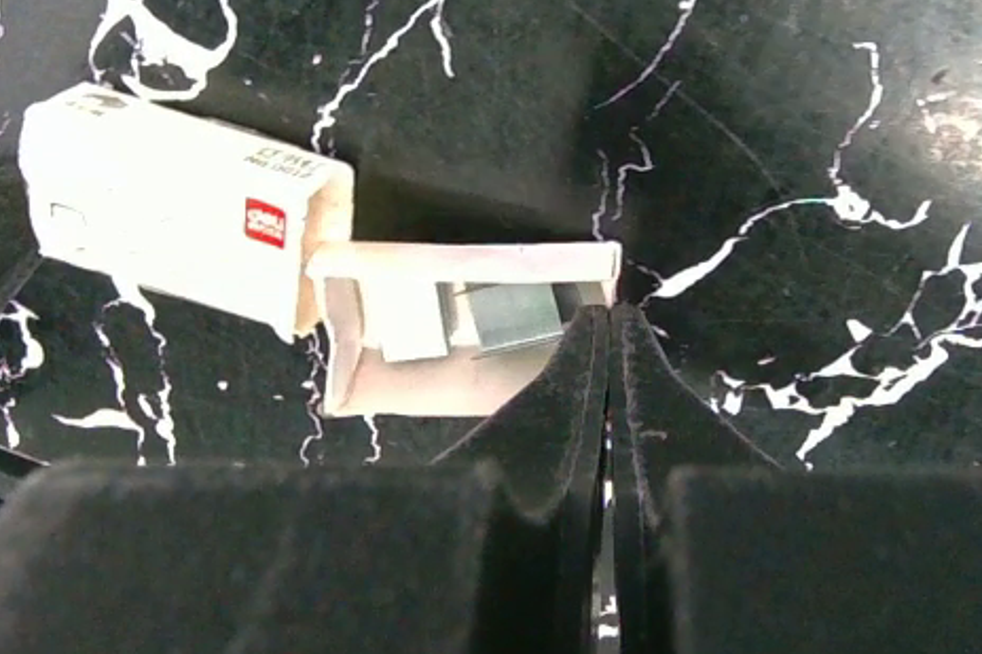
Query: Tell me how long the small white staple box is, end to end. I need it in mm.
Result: ~55mm
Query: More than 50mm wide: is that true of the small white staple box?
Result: no
